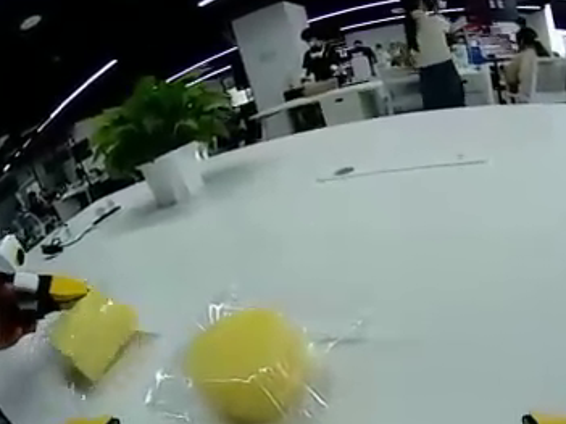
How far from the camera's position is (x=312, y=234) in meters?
0.426

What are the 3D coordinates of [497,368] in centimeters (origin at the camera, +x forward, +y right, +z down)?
(16.2, 13.2, 9.2)

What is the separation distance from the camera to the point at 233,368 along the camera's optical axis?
19.4 cm

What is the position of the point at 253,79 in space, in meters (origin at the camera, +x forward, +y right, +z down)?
(5.350, -0.515, -2.209)

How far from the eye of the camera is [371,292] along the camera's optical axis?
0.914 feet

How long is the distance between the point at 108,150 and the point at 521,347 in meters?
0.891

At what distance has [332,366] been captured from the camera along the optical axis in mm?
216

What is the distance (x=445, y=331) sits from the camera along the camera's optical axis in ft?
0.683

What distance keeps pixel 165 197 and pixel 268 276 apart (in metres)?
0.575

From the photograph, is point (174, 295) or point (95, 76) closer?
point (174, 295)

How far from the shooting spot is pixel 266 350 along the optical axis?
0.650ft

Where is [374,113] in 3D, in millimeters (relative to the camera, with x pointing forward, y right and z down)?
(3235, 886, -1012)

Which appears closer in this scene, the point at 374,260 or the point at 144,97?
the point at 374,260

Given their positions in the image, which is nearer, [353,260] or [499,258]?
[499,258]

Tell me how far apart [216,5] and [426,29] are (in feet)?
11.960

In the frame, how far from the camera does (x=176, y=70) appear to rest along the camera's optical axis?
5.671 metres

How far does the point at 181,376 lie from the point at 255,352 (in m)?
0.100

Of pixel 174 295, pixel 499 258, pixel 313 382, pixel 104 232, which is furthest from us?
pixel 104 232

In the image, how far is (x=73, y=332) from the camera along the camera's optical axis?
11.78 inches

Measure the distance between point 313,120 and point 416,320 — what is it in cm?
410.9

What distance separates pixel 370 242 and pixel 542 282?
18.8cm

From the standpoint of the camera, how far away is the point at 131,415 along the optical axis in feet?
0.738

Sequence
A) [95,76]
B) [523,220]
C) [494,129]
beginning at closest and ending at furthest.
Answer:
[523,220]
[494,129]
[95,76]
